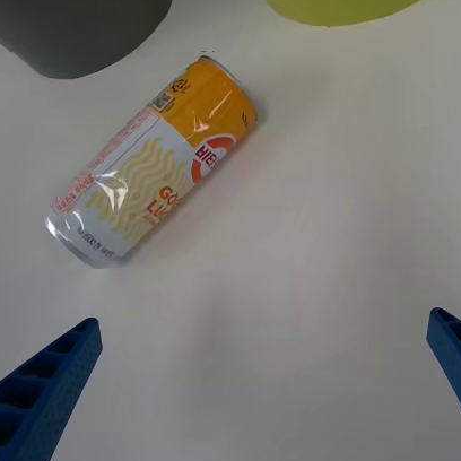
<question>I need the length of the can at (184, 132).</question>
<answer>5.1 inches</answer>
<question>Depth estimate for the can at (184, 132), please.</question>
<answer>9.7 inches</answer>
<question>Could you tell me the width of the can at (184, 132)?</question>
<answer>2.0 inches</answer>
